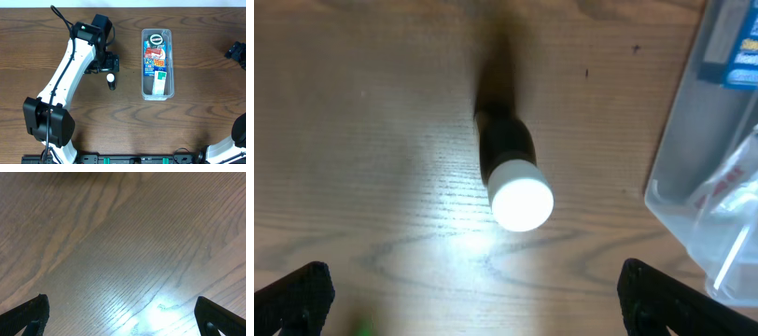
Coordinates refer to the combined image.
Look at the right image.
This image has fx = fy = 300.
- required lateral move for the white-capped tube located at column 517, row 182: right
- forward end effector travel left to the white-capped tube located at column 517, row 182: 4.9 centimeters
